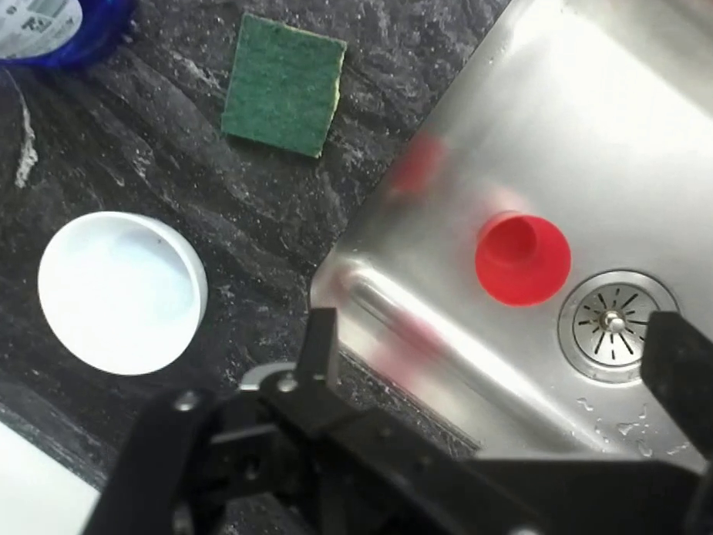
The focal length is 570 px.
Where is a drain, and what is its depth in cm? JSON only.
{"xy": [615, 299], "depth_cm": 56.3}
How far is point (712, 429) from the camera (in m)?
0.129
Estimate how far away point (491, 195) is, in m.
0.537
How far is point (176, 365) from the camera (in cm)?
45.1
